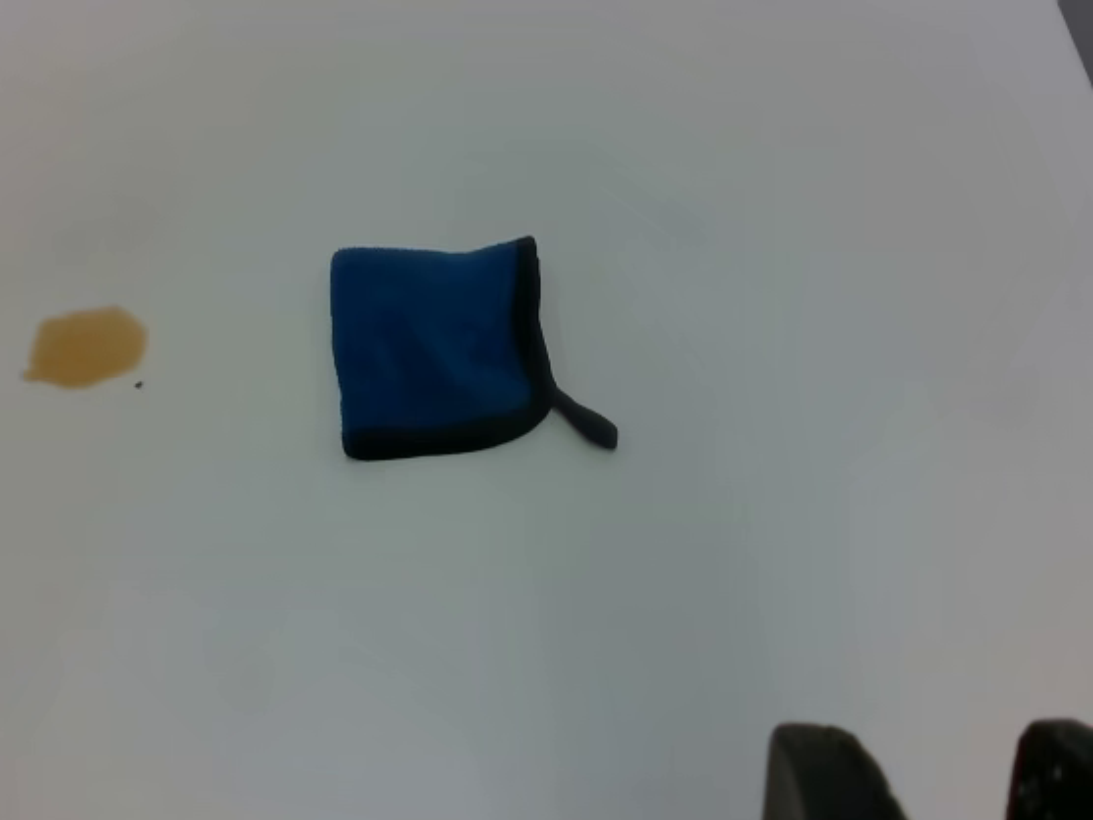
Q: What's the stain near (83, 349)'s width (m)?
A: 0.06
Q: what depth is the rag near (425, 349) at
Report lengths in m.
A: 0.58
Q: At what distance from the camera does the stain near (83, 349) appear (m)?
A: 0.61
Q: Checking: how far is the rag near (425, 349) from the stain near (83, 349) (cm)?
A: 18
